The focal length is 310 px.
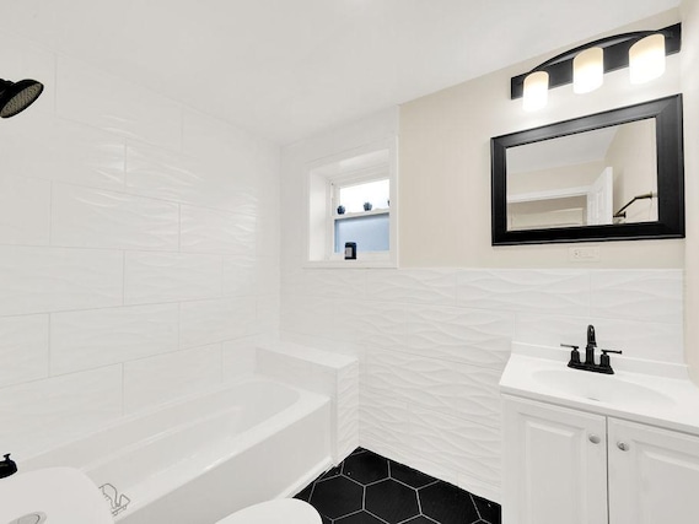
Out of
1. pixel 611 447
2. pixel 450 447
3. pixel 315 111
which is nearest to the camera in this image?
pixel 611 447

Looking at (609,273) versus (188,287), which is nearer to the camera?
(609,273)

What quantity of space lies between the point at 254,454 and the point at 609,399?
1634 mm

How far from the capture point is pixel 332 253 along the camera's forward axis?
8.97ft

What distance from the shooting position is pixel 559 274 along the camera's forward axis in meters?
1.54

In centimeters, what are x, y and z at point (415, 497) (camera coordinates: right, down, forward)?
(37, 131, 171)

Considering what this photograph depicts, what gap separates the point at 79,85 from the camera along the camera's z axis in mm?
1576

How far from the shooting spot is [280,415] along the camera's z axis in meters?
1.79

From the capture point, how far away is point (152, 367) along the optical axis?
1862 millimetres

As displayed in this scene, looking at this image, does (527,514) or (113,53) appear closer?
(527,514)

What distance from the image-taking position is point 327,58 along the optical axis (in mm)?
1634

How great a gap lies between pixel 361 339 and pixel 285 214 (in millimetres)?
1286

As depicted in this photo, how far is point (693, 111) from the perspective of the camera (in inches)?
48.4

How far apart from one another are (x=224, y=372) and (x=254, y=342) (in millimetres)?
320

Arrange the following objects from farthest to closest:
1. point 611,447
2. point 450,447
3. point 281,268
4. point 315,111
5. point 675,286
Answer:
point 281,268
point 315,111
point 450,447
point 675,286
point 611,447

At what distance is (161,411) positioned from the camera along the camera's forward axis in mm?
1826

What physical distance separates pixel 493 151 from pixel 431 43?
2.09 ft

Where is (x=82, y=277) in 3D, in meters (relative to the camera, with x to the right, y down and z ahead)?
(-1.40, 0.08, 1.59)

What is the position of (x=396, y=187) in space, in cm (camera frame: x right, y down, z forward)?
(31, -51, 208)

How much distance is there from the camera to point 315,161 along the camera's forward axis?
2.52 meters

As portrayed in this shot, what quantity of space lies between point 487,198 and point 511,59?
0.72 meters

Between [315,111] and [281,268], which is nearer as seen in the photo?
[315,111]

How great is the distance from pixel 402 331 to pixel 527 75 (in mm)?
1567
